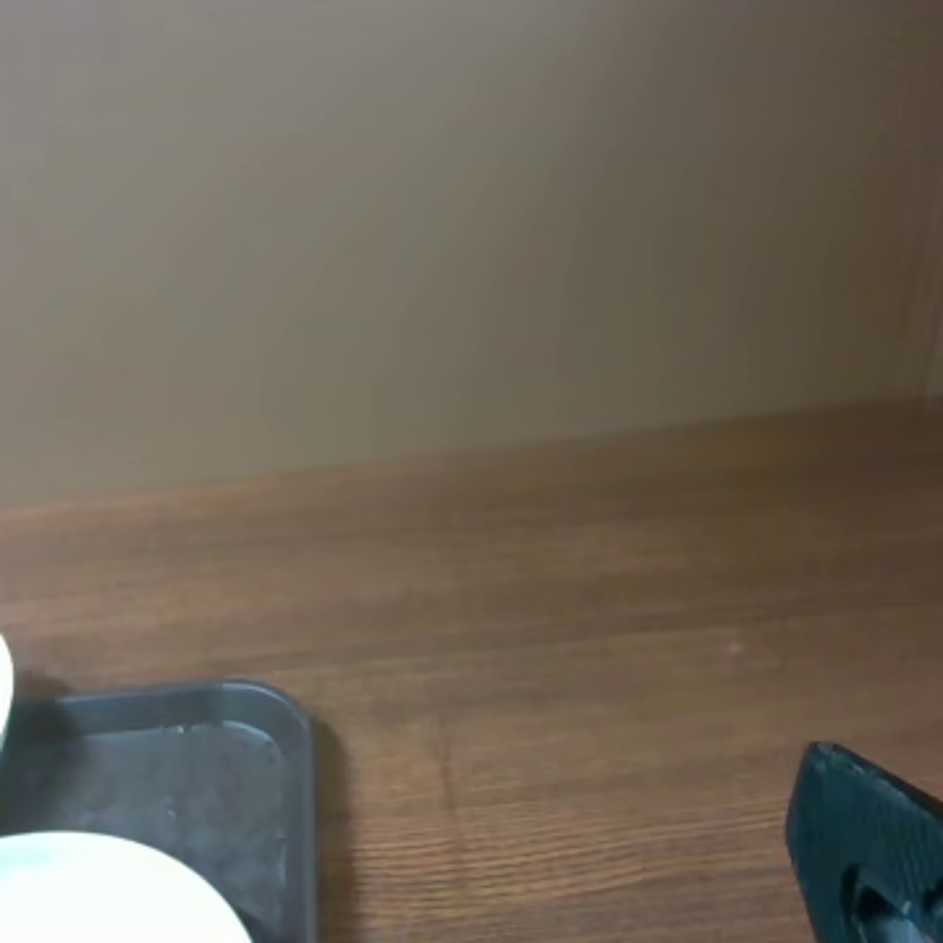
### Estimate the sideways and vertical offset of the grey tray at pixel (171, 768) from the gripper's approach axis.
left: 9.1 cm and down: 19.5 cm

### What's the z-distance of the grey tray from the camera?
approximately 36.0 cm

